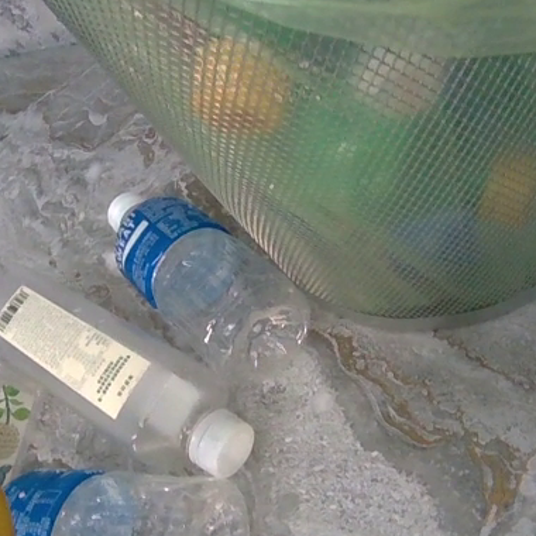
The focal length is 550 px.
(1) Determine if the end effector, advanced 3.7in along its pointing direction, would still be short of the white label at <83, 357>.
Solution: yes
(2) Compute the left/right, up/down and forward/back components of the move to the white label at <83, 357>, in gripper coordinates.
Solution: left 105mm, then down 82mm, then forward 185mm
